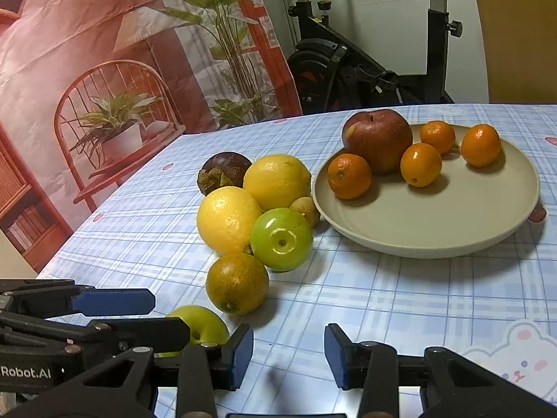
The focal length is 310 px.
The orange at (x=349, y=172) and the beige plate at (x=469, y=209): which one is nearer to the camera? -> The beige plate
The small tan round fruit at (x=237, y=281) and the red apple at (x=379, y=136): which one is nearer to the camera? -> The small tan round fruit
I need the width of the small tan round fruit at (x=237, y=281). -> 4.1 cm
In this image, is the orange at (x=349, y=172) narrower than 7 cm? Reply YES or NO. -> YES
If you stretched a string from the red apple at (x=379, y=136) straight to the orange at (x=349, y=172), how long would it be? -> 4.2 cm
